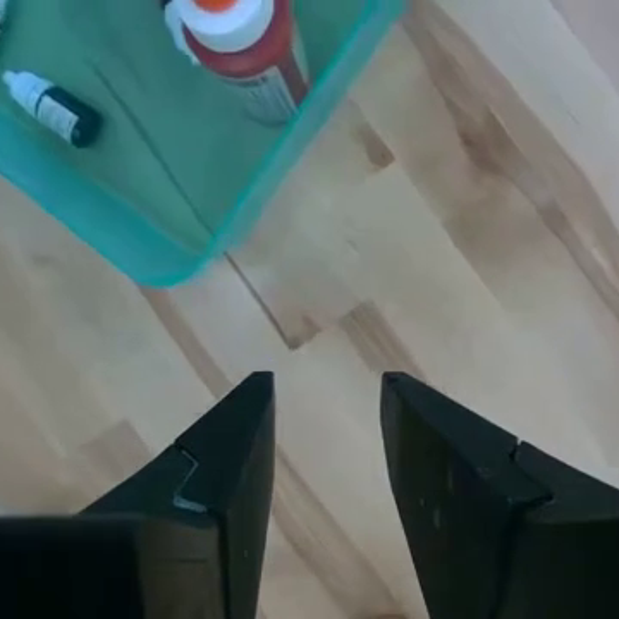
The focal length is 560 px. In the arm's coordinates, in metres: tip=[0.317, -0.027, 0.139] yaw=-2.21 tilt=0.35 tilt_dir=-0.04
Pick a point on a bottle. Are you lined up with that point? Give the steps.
Bottle: at (54, 105)
Where the gripper would land: (376, 326)
Gap right in the picture ≈ -0.142 m
Gap up in the picture ≈ 0.097 m
Picture right, in the arm's axes = (cos(yaw), sin(yaw)) = (cos(-2.21), sin(-2.21)) = (-0.597, -0.803)
Picture up, in the arm's axes = (-sin(yaw), cos(yaw)) = (0.803, -0.597)
Move = gap right × picture right + gap up × picture up = -0.142 × (-0.597, -0.803) + 0.097 × (0.803, -0.597) = (0.163, 0.056) m
New position = tip + move = (0.317, -0.027) + (0.163, 0.056) = (0.480, 0.029) m
Length of the move = √(0.163² + 0.056²) = 0.172 m
Lined up (within 0.02 m)? 0.172 ≥ 0.02, so no
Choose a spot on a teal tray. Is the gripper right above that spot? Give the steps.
Teal tray: at (160, 191)
Where the gripper would land: (376, 326)
Gap right in the picture ≈ -0.100 m
Gap up in the picture ≈ 0.061 m
Picture right, in the arm's axes = (cos(yaw), sin(yaw)) = (cos(-2.21), sin(-2.21)) = (-0.597, -0.803)
Picture up, in the arm's axes = (-sin(yaw), cos(yaw)) = (0.803, -0.597)
Move = gap right × picture right + gap up × picture up = -0.100 × (-0.597, -0.803) + 0.061 × (0.803, -0.597) = (0.109, 0.044) m
New position = tip + move = (0.317, -0.027) + (0.109, 0.044) = (0.426, 0.017) m
Length of the move = √(0.109² + 0.044²) = 0.118 m
Lined up (within 0.02 m)? 0.118 ≥ 0.02, so no
